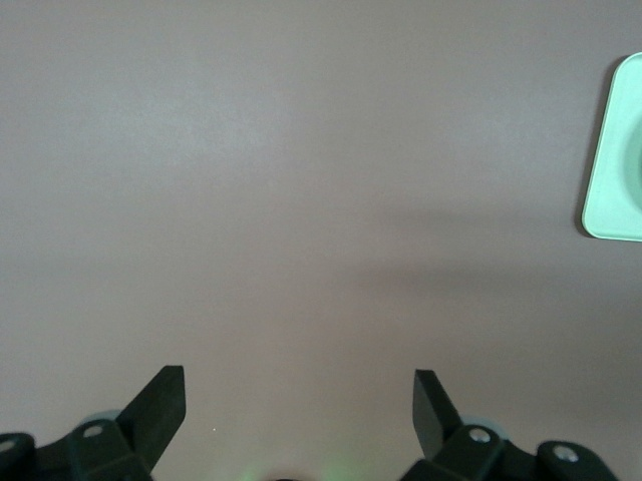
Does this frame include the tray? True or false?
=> True
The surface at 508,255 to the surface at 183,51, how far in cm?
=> Looks like 57.0 cm.
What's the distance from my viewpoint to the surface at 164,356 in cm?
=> Close to 63.8 cm.
